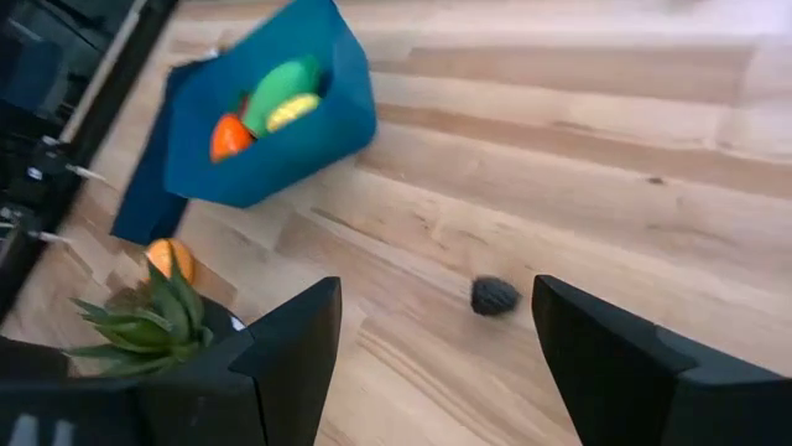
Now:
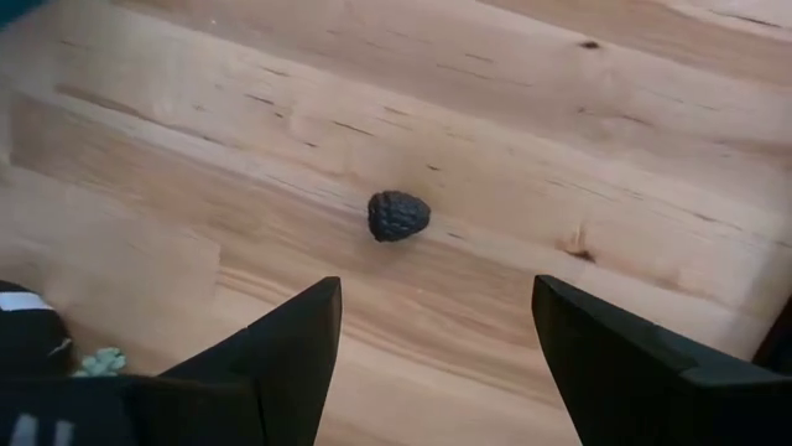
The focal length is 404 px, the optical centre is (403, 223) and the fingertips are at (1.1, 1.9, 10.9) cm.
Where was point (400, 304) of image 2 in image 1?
[489, 383]
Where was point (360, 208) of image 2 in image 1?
[469, 294]
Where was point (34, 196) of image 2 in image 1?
[275, 270]
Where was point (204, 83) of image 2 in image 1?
[386, 207]
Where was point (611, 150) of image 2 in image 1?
[687, 259]
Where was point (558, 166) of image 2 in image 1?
[636, 270]
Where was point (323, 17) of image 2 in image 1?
[464, 168]
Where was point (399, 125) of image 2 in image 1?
[505, 236]
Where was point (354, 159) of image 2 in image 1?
[471, 258]
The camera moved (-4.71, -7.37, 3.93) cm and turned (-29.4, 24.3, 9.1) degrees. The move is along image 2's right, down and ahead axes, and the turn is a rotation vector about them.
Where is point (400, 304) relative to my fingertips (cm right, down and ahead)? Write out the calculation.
In image 1: (489, 383)
Lens distortion: small
With the camera's turn undone = (489, 383) rotated by (29.4, -24.3, -9.1) degrees = (318, 164)
Disparity in y = 164 - 304 = -140 px
Pixels from centre = 164 - 223 = -59 px
Depth = (focal length * move down - pixels from centre * move ahead) / disparity = (404 * (-7.37) - (-59) * 3.93) / (-140) = (-2977.48 - (-231.87)) / (-140) = -2745.61 / (-140) = 19.6 cm
Right of the camera = (x - centre x) * depth / focal length = (400 - 403) * 19.6 / 404 = -0.1 cm
Down from the camera = (y - centre y) * depth / focal length = (304 - 223) * 19.6 / 404 = 3.9 cm
From the fingertips = (right, down, depth) - fingertips = (-0.1, 3.9, 19.6) - (1.1, 1.9, 10.9) = (-1.2, 2.0, 8.7) cm
Between the fingers? no
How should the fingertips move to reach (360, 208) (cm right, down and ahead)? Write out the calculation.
In image 1: (469, 294)
Lens distortion: small
With the camera's turn undone = (469, 294) rotated by (29.4, -24.3, -9.1) degrees = (283, 80)
Disparity in y = 80 - 208 = -128 px
Pixels from centre = 80 - 223 = -143 px
Depth = (focal length * move down - pixels from centre * move ahead) / disparity = (404 * (-7.37) - (-143) * 3.93) / (-128) = (-2977.48 - (-561.99)) / (-128) = -2415.49 / (-128) = 18.9 cm
Right of the camera = (x - centre x) * depth / focal length = (360 - 403) * 18.9 / 404 = -2.0 cm
Down from the camera = (y - centre y) * depth / focal length = (208 - 223) * 18.9 / 404 = -0.7 cm
From the fingertips = (right, down, depth) - fingertips = (-2.0, -0.7, 18.9) - (1.1, 1.9, 10.9) = (-3.1, -2.6, 8.0) cm
Between the fingers? no
